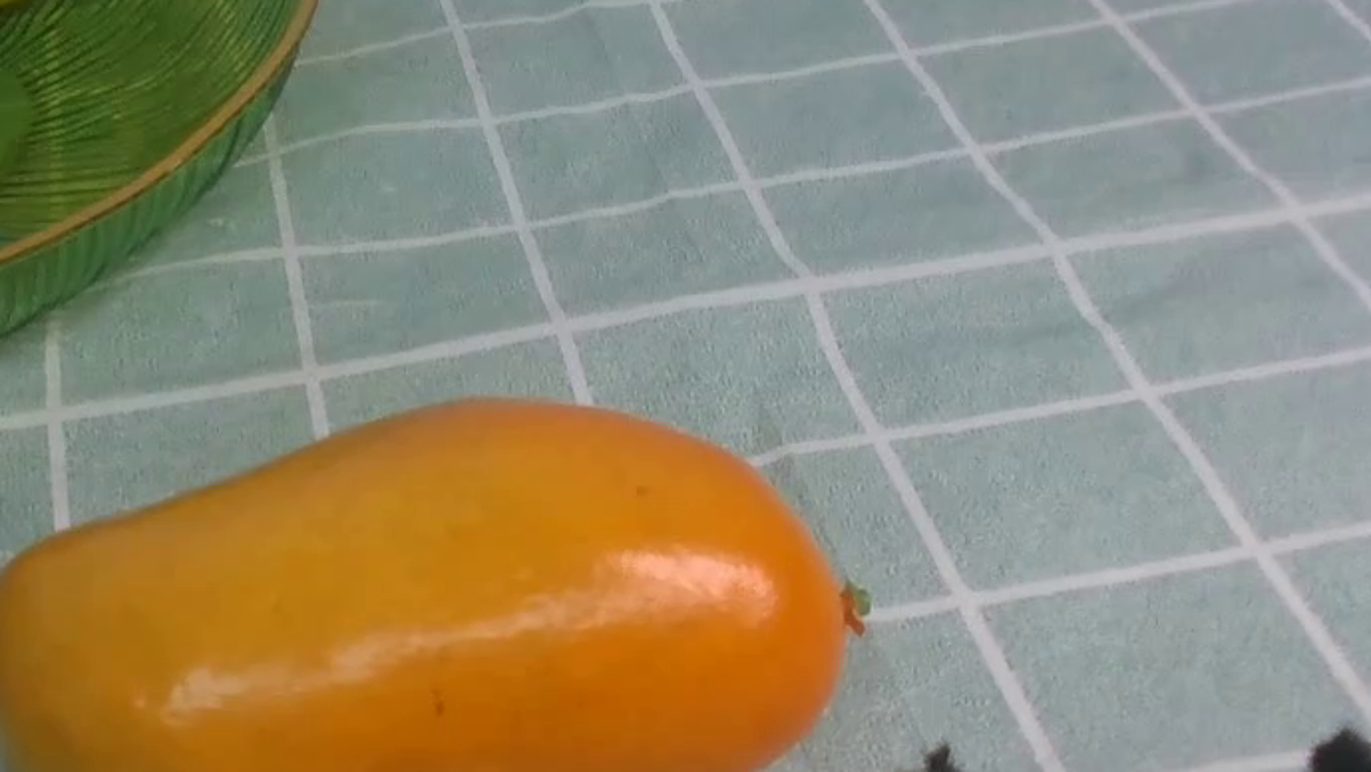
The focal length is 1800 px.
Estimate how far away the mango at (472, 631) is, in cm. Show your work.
True size ≈ 11.2 cm
Edges: (5, 765), (810, 535)
Size in the image = √((810 - 5)² + (765 - 535)²) = 837 px
Distance from the camera = focal length × true size / size in the image = 1800 × 11.2 / 837 = 24.1 cm
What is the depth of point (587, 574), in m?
0.230
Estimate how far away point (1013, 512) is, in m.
0.296
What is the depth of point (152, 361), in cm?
34.8
